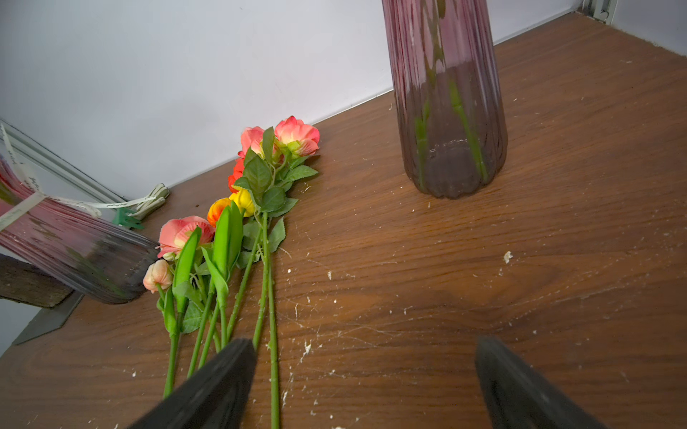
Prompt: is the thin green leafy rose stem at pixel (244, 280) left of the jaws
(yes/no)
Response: yes

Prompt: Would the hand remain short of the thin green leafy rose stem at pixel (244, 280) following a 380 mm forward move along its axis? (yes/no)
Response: no

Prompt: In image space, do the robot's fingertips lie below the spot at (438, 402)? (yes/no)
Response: no

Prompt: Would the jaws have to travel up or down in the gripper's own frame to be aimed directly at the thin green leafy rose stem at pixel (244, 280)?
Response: down

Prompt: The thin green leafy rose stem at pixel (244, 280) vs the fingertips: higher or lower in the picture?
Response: higher

